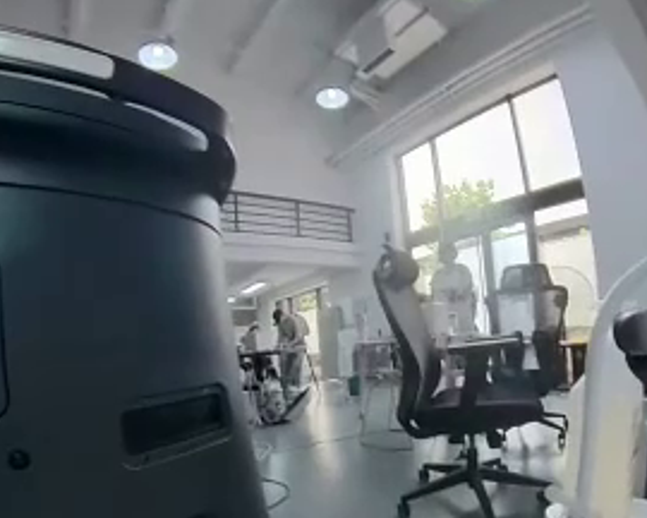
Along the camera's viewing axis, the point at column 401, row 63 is 570.0 cm out.
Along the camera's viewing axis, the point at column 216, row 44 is 540.7 cm out.
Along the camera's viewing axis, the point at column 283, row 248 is 643.1 cm out.
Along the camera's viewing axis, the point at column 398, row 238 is 639.2 cm out.
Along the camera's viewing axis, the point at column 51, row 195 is 27.9 cm out.
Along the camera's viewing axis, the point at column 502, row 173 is 518.3 cm out.
